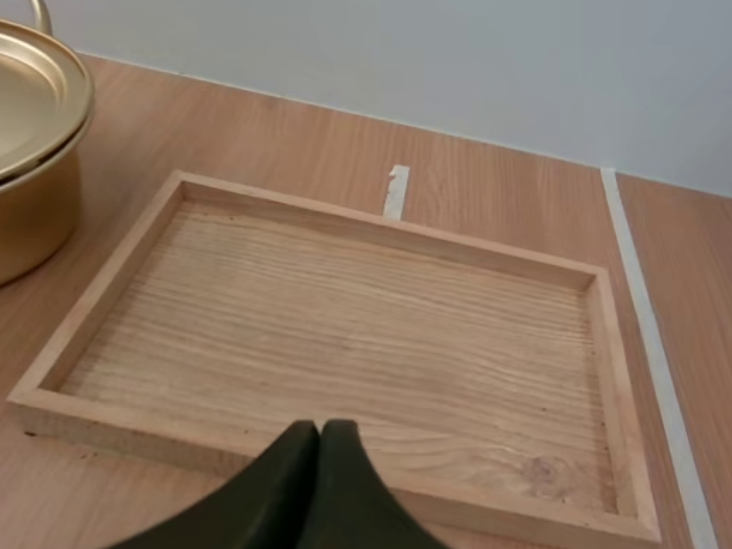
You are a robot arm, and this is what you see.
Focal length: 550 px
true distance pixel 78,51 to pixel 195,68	0.097m
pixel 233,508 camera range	0.073m
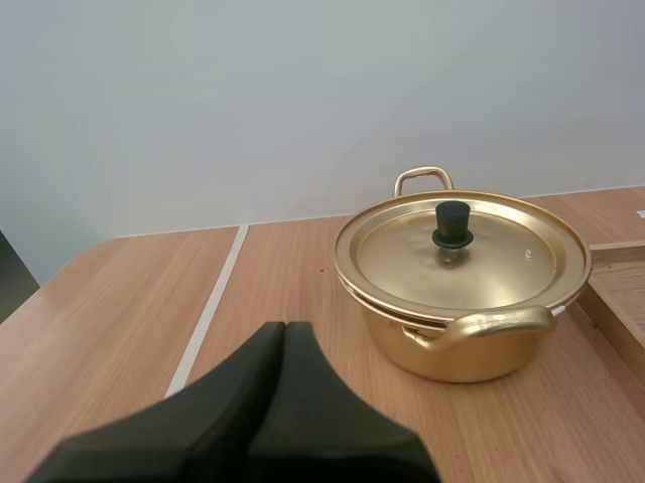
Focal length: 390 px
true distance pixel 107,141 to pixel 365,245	0.350m
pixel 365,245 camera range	0.304m
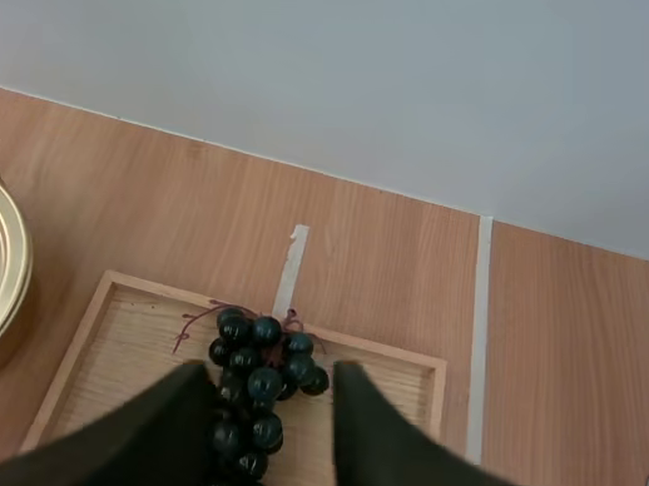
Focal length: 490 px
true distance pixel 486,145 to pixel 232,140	0.219m
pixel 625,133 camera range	0.337m
